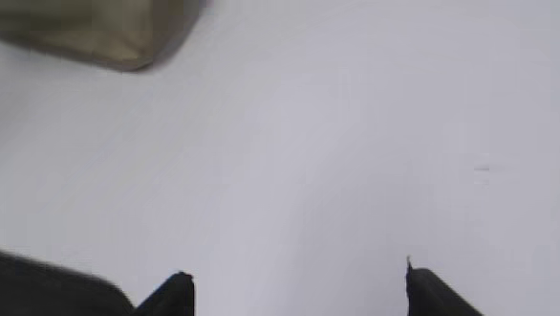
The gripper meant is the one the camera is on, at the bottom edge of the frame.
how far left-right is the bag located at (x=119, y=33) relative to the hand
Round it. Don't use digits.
left by fourteen centimetres
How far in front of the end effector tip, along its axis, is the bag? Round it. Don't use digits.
thirty-two centimetres
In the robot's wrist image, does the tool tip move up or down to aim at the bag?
up
